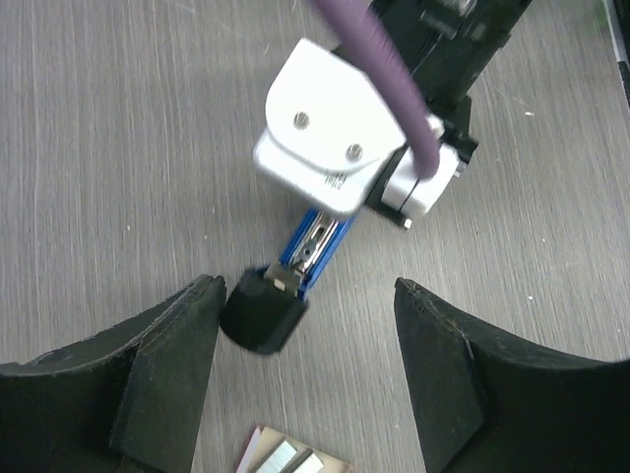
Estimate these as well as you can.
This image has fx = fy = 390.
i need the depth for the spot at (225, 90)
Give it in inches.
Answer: 12.3 in.
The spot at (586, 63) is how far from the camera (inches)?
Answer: 13.7 in.
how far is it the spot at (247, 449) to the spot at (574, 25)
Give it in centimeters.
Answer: 45.7 cm.
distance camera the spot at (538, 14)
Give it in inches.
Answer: 13.8 in.
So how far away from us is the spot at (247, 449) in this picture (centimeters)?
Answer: 27.1 cm.
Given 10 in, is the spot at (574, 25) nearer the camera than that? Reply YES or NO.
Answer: NO.
